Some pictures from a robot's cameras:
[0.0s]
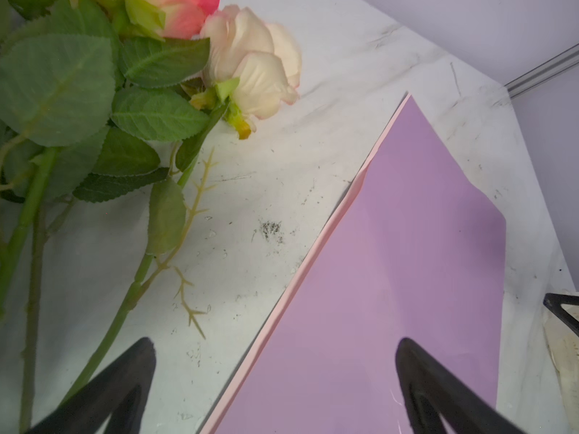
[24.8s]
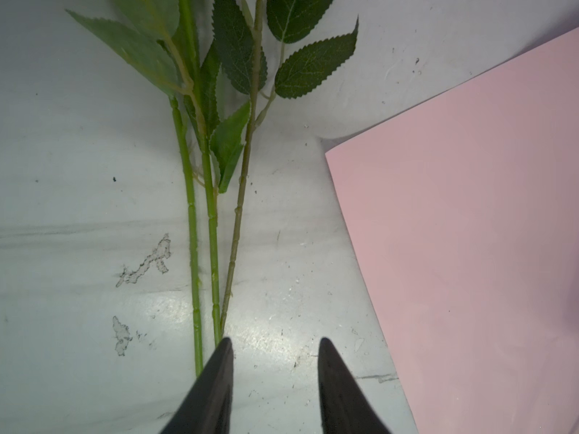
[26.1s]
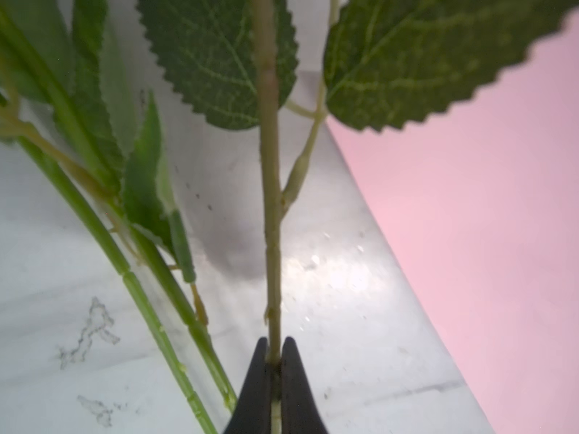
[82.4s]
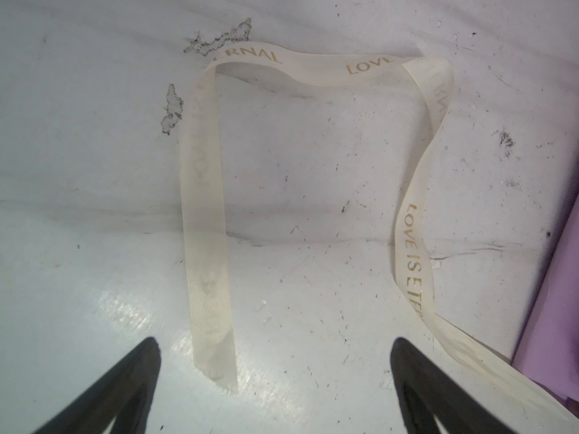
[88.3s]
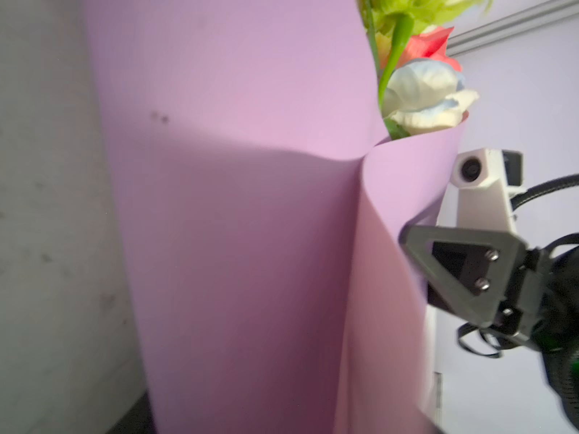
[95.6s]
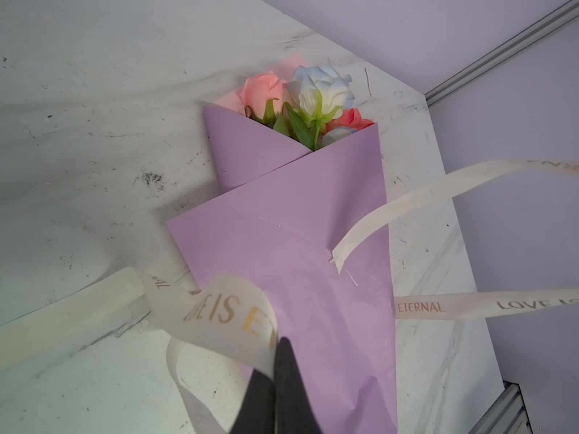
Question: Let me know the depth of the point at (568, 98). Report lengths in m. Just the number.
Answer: 0.545

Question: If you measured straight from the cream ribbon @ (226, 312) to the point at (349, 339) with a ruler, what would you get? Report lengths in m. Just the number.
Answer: 0.262

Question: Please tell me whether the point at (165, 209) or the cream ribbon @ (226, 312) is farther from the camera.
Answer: point at (165, 209)

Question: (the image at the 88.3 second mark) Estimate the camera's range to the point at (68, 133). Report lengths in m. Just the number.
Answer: 0.062

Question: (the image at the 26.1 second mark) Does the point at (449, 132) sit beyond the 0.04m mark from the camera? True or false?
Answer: true

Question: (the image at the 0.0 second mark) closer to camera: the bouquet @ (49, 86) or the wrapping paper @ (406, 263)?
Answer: bouquet

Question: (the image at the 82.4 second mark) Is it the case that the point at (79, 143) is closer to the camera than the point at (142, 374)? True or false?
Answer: false

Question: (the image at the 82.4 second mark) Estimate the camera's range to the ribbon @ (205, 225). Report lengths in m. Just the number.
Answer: 0.153

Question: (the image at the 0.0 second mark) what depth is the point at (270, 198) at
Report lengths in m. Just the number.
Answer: 0.199

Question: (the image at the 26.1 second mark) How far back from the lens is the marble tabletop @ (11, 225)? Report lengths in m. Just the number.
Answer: 0.084

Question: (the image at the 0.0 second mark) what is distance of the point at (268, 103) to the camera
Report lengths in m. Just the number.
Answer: 0.161

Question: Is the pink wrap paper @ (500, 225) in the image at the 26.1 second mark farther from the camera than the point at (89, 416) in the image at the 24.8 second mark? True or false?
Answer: false

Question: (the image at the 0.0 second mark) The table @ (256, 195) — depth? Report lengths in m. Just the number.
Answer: 0.192

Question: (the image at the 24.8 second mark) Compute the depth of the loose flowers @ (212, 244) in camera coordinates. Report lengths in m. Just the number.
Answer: 0.162

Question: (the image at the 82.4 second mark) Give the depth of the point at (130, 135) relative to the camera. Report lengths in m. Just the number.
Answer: 0.139

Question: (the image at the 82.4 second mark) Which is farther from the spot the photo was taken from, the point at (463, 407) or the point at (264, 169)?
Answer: point at (264, 169)

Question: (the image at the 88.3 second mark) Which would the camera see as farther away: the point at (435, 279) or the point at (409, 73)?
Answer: point at (435, 279)

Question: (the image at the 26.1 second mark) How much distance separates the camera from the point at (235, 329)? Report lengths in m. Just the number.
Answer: 0.119

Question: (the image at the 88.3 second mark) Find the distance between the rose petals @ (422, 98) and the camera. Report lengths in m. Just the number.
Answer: 0.137

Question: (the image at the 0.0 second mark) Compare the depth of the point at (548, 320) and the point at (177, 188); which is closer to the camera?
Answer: point at (177, 188)

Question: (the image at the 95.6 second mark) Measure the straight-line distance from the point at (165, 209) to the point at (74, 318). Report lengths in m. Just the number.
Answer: 0.106

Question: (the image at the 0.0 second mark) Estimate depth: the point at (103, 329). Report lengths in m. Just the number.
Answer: 0.127

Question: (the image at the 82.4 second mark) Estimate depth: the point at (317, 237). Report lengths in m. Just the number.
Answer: 0.177

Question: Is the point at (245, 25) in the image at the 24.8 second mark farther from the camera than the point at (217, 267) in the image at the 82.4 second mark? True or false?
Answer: false

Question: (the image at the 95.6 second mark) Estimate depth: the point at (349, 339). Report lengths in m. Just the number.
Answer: 0.306

